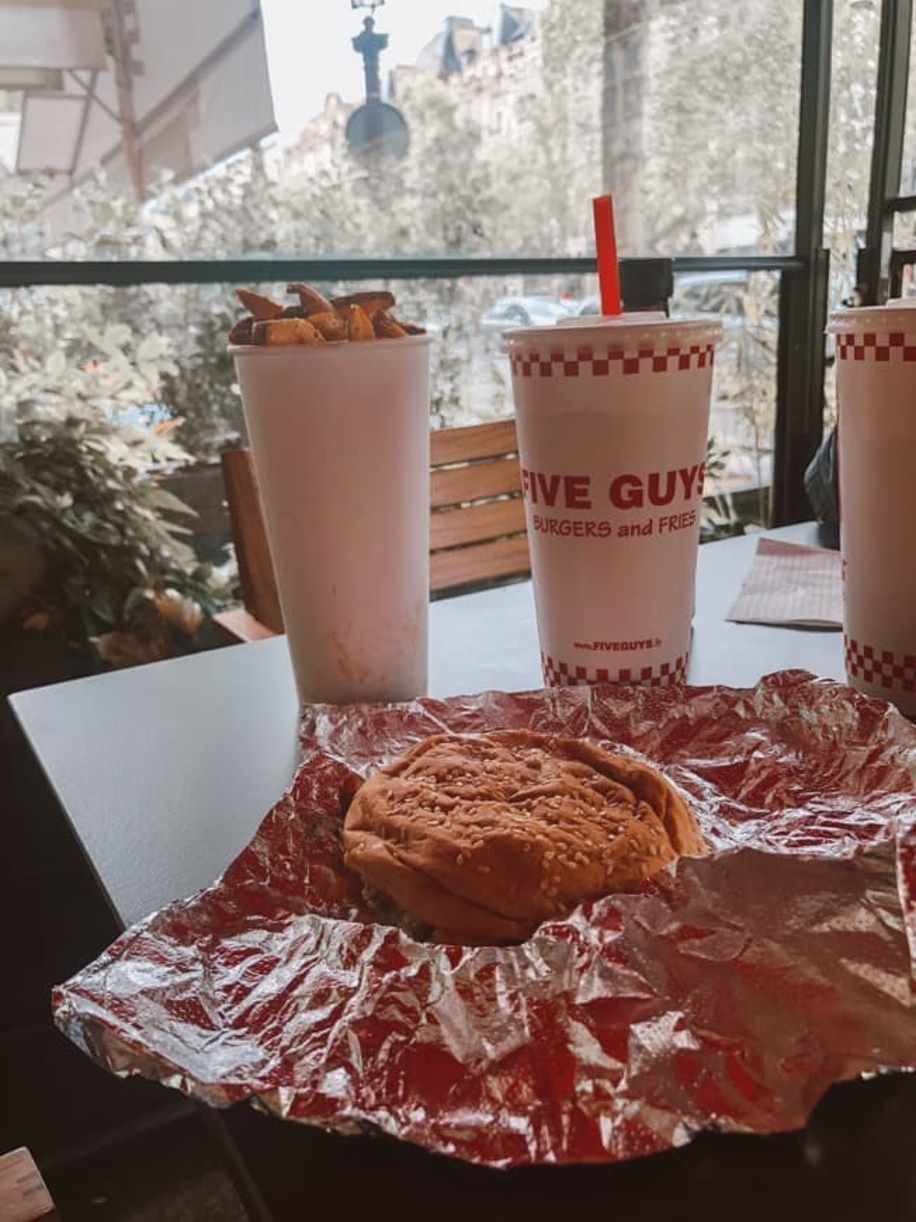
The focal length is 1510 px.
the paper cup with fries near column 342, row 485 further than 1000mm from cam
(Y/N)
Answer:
N
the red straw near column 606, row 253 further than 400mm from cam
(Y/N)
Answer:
Y
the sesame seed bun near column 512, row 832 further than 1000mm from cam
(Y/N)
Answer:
N
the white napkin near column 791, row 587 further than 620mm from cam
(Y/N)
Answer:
Y
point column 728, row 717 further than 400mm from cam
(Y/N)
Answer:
Y
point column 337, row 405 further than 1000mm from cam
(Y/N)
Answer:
N
